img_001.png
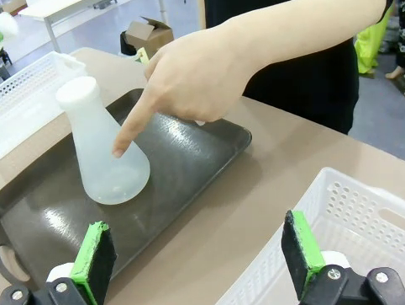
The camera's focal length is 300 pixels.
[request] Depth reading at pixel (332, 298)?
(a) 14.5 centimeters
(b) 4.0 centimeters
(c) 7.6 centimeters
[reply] c
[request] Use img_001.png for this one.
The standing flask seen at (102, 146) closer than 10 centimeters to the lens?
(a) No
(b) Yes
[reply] a
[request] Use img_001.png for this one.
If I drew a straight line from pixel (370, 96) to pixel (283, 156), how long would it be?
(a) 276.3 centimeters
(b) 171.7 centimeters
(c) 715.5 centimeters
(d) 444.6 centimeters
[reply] b
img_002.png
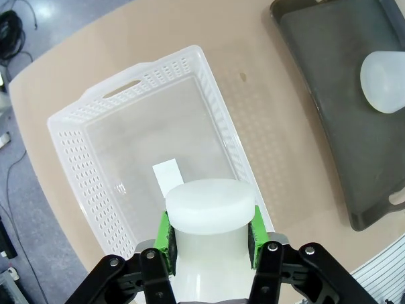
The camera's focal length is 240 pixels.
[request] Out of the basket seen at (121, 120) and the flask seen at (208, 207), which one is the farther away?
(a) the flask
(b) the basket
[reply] b
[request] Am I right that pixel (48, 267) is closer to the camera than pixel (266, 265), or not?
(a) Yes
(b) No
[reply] b
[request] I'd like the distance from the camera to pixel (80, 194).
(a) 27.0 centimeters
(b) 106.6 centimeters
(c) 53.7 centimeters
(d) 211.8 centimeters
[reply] a
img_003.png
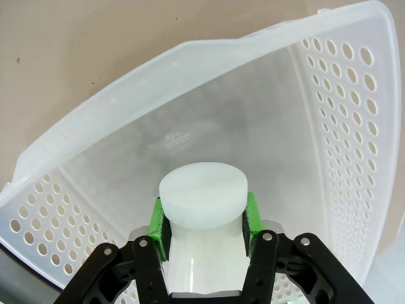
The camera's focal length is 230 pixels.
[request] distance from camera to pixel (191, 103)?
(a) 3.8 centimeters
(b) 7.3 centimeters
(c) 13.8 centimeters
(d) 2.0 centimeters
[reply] c
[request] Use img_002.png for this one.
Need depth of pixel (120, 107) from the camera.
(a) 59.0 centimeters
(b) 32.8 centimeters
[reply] b
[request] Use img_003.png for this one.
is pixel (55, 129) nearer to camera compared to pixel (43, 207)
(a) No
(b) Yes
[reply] b
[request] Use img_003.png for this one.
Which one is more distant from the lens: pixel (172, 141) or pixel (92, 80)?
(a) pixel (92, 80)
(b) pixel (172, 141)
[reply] b
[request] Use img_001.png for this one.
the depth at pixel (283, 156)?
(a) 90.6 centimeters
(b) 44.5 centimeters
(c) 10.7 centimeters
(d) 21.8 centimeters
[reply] b
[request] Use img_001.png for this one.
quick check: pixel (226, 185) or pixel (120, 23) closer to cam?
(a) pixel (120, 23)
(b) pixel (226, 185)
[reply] b
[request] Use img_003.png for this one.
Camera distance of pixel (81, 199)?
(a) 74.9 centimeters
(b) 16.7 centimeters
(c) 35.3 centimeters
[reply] b
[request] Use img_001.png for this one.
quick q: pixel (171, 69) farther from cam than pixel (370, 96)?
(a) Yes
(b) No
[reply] b
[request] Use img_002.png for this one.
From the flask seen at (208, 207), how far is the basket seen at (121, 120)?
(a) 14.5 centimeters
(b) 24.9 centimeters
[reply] b
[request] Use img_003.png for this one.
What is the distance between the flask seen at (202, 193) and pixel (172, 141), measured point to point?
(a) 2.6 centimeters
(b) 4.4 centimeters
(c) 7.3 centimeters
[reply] b
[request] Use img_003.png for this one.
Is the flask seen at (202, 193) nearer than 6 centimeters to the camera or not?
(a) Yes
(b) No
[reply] b
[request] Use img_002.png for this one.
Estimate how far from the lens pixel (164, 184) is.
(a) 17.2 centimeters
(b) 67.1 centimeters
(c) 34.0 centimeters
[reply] c
